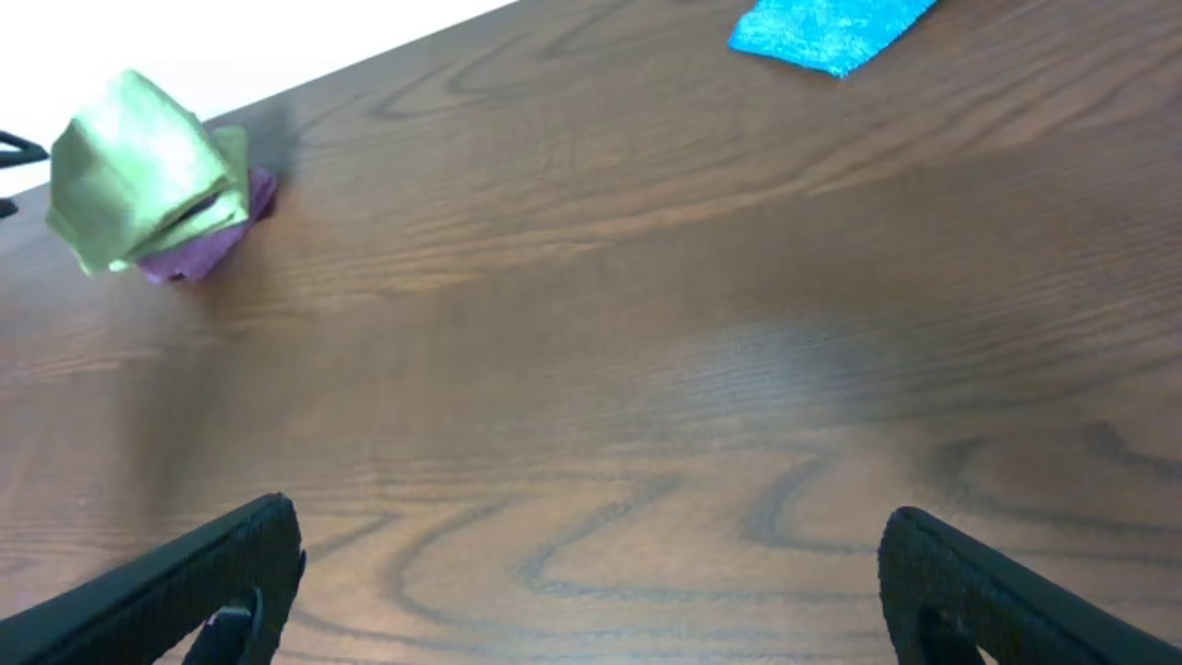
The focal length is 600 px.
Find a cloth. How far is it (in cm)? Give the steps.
Pixel: (826, 36)
Opposite edges: (732, 38), (896, 38)
Size in pixels = 896 - 732 = 164 px
True size ≈ 12.1 cm
Distance = focal length * true size / size in pixels = 600 * 12.1 / 164 = 44.3 cm
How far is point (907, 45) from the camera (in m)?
0.433
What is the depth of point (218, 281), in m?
0.591
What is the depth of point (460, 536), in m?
0.384
